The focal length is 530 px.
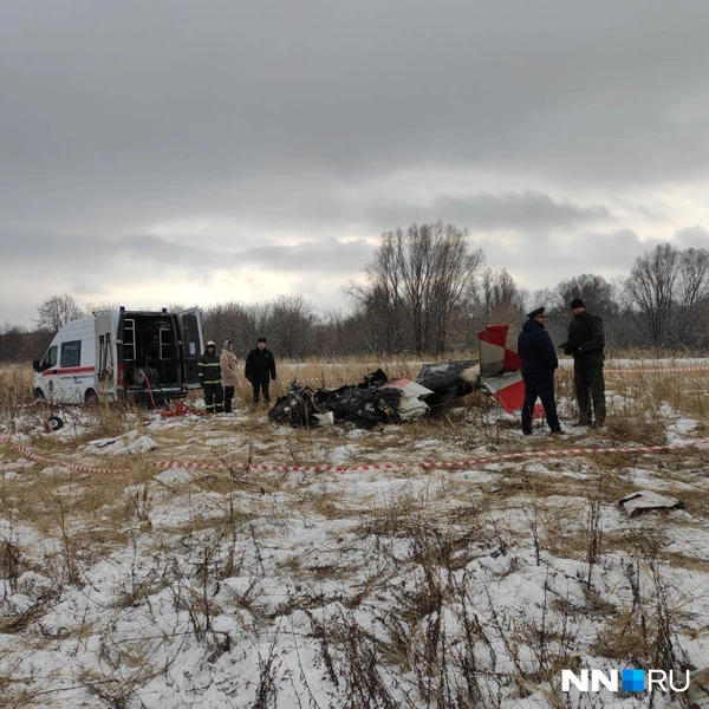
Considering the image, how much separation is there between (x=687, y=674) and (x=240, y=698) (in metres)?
1.87

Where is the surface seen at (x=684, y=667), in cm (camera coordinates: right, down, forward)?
(139, 132, 222)

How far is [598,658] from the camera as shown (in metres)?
2.33

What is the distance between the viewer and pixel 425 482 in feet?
16.9

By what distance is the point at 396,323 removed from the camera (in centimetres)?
4681

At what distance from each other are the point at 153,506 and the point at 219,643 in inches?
101

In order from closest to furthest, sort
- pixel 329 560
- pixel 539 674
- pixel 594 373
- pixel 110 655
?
pixel 539 674
pixel 110 655
pixel 329 560
pixel 594 373

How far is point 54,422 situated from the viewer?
9797 mm

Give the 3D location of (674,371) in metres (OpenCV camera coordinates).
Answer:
(6.16, 0.33, 10.16)

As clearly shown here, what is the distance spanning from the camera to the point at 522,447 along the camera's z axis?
650cm

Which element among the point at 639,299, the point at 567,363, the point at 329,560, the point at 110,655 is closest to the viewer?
the point at 110,655

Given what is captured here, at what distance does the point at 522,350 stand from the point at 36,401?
33.7 ft

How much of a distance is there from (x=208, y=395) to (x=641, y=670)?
384 inches

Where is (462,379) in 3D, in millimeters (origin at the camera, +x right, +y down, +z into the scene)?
(1811, 425, 8836)

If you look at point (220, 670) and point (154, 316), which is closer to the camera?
point (220, 670)

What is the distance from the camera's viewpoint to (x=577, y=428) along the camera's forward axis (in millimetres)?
7344

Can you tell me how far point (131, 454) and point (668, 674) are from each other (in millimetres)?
6685

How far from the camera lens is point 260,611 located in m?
2.97

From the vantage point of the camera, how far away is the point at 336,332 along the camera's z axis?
52.4 meters

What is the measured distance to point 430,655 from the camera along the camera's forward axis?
2350 mm

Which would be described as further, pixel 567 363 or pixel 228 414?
pixel 567 363

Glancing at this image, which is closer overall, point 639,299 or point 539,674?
point 539,674

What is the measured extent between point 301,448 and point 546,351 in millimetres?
3504
